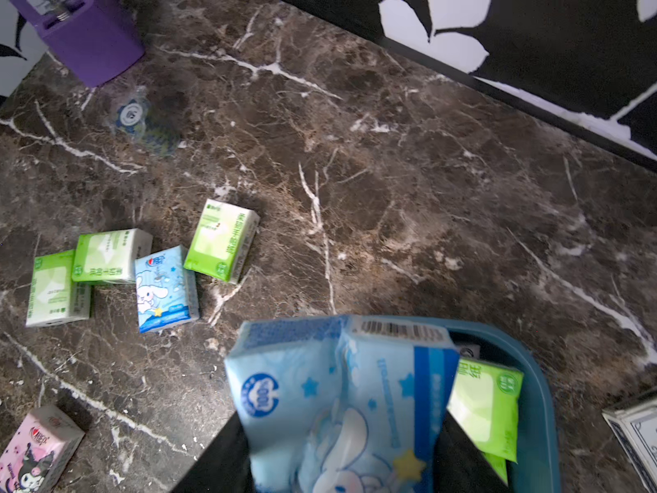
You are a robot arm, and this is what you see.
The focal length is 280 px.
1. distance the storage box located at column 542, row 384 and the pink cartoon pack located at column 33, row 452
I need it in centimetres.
45 centimetres
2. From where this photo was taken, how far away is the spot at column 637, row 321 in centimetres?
22 centimetres
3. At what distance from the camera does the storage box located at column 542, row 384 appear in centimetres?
18 centimetres
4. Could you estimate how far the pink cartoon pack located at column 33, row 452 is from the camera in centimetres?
27 centimetres
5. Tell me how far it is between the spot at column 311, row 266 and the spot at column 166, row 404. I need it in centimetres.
20 centimetres
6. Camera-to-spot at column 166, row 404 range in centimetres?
29 centimetres
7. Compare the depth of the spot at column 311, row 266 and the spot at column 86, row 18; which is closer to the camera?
the spot at column 311, row 266
